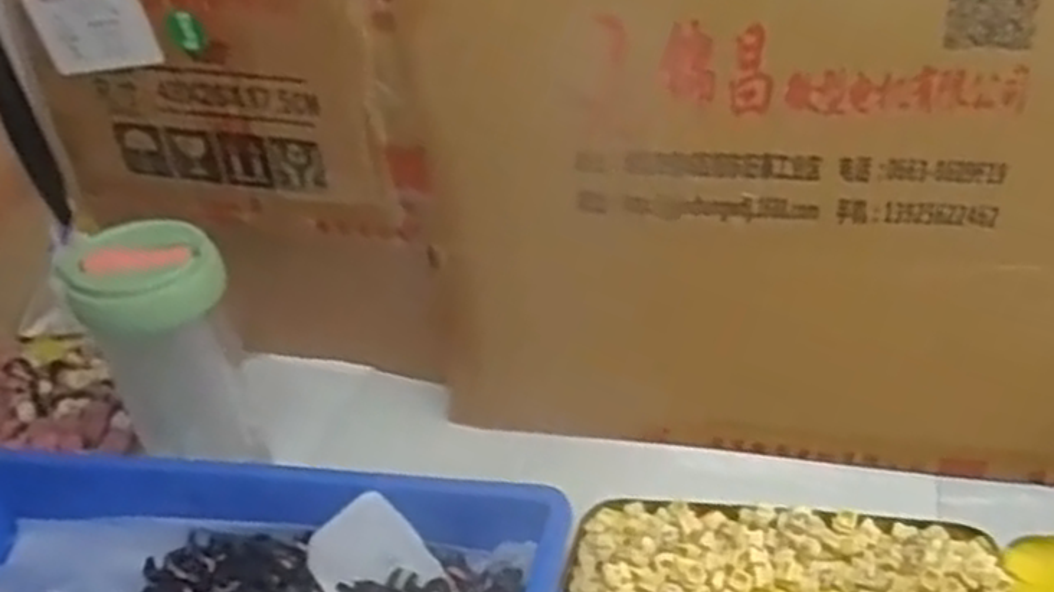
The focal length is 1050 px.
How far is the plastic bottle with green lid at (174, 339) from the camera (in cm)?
64.4
